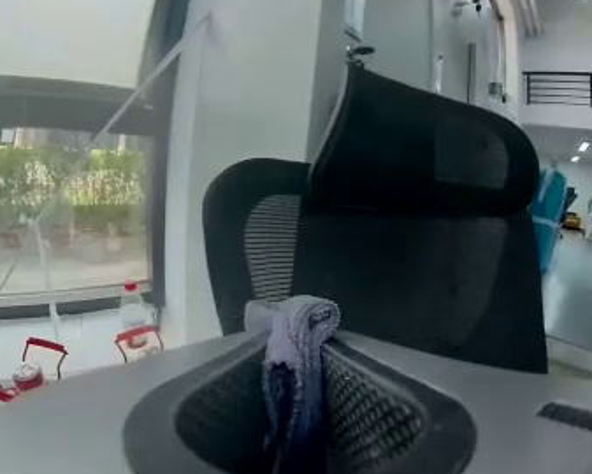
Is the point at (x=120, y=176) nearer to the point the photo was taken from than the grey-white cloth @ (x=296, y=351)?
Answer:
no
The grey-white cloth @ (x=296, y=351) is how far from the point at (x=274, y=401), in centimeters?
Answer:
My estimate is 2.2 cm.
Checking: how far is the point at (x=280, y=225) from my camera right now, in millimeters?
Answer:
The camera is 276 mm from the point at (x=280, y=225).
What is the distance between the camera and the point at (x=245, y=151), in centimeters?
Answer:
Around 41.7 cm.
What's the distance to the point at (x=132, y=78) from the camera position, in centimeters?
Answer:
Estimated at 77.3 cm.
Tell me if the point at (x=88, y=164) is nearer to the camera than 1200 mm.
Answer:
yes
